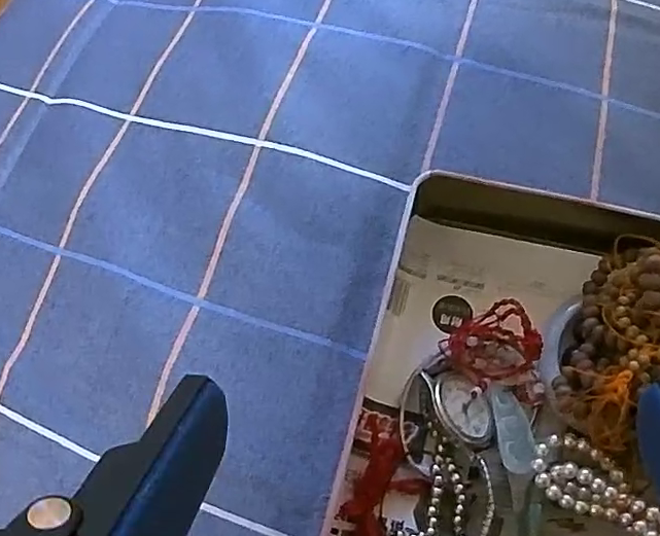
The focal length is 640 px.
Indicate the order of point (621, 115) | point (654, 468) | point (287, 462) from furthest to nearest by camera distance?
point (621, 115), point (287, 462), point (654, 468)

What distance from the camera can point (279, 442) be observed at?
0.27 metres

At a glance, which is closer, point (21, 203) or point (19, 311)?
point (19, 311)

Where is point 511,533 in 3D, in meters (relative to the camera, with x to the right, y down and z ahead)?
(0.073, 0.115, 0.246)

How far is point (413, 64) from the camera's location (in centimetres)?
35.2

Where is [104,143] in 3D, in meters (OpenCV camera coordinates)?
(-0.135, -0.070, 0.352)

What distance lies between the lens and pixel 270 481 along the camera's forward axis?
26.7cm

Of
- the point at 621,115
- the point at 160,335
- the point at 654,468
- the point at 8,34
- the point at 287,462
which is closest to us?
the point at 654,468

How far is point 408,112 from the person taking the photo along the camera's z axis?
339 mm

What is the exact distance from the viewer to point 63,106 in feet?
1.21

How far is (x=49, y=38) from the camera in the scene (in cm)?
39.7

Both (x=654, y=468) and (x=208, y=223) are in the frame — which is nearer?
(x=654, y=468)

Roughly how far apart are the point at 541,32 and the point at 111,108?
26.8 centimetres

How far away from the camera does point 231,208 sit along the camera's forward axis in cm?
32.5

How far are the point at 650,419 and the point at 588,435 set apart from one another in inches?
5.80

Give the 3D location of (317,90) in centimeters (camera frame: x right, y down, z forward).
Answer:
(-0.8, -10.0, 35.0)

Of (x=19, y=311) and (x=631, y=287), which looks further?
(x=19, y=311)

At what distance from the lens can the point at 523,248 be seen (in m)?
0.30

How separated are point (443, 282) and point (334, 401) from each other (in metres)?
0.08

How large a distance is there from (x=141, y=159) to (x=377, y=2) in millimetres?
175

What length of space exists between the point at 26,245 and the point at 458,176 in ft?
0.78

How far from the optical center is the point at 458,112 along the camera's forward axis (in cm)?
33.7

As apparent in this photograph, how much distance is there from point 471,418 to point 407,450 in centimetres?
3.0
